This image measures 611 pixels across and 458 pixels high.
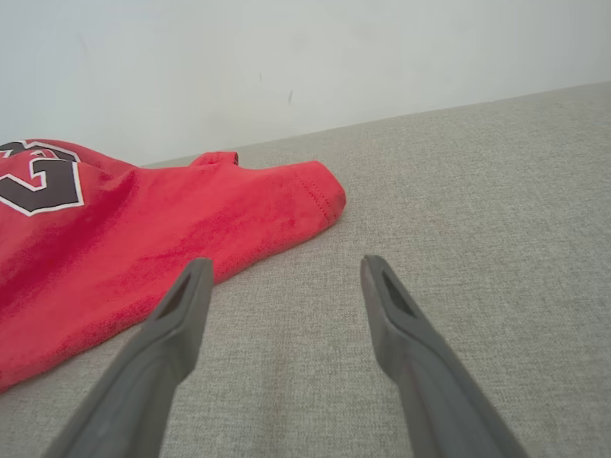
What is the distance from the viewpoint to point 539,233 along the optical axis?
0.621 feet

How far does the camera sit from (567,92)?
0.337 metres

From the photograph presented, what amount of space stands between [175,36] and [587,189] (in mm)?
507

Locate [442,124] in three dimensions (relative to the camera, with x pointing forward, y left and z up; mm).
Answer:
(330, -119, 90)

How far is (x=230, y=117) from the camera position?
56.4 cm

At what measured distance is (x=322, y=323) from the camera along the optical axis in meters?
0.171

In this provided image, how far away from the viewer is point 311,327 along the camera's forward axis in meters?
0.171

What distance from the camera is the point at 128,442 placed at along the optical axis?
57 mm

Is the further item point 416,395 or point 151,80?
point 151,80

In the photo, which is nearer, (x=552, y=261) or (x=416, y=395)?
(x=416, y=395)

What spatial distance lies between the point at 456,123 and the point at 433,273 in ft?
0.637

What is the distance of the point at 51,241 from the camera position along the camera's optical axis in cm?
21.8

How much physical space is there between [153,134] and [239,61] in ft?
0.596

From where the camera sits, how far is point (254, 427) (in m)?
0.140

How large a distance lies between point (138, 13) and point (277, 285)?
48.0 cm

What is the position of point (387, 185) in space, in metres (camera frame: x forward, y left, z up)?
(0.256, -0.056, 0.029)

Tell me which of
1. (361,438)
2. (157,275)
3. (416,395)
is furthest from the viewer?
(157,275)

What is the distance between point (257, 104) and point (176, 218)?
1.166 ft

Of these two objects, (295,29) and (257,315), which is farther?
(295,29)

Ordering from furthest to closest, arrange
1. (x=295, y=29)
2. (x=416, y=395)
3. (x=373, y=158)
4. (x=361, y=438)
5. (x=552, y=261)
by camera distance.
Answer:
1. (x=295, y=29)
2. (x=373, y=158)
3. (x=552, y=261)
4. (x=361, y=438)
5. (x=416, y=395)

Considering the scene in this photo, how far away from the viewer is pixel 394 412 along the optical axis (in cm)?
13.4

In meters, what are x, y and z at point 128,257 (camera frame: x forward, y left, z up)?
(0.226, 0.109, -0.018)

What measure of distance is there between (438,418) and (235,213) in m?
0.176
